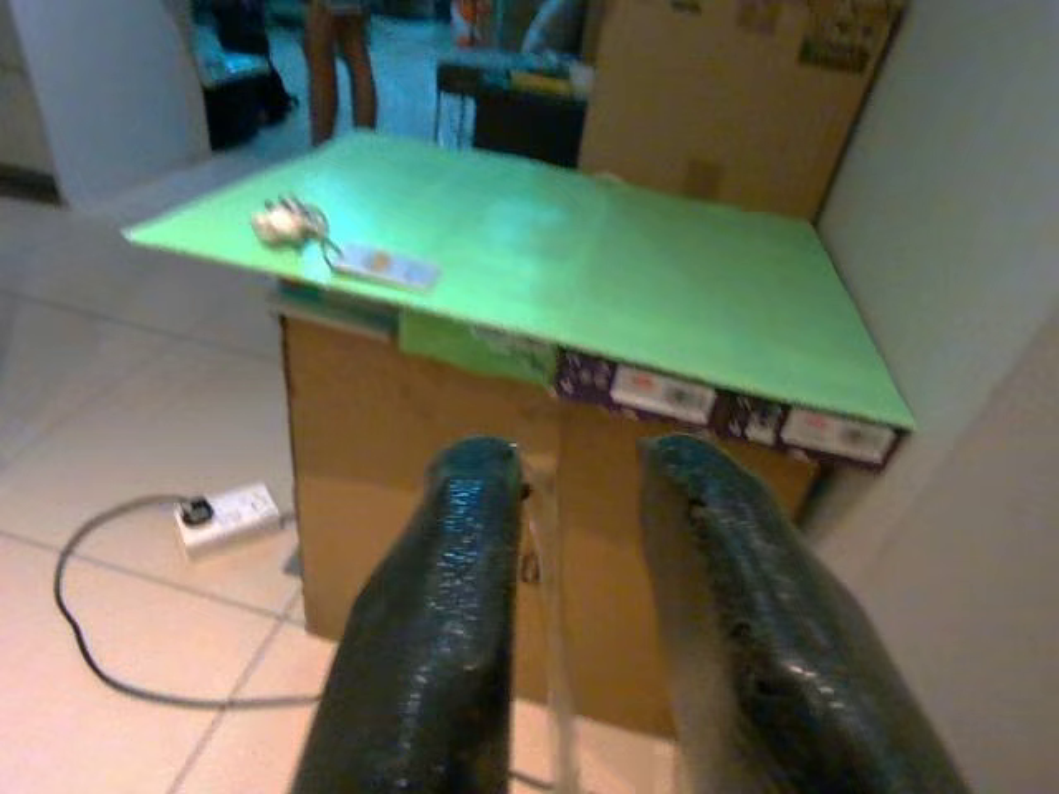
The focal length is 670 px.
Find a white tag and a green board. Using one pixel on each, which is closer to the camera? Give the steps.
White tag: pixel (641, 389), depth ≈ 48.4 cm
Green board: pixel (722, 296), depth ≈ 59.8 cm
Compare the depths: 48.4 < 59.8
Closer: white tag
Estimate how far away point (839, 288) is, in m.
0.671
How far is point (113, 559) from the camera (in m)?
0.927
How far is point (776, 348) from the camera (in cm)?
53.0
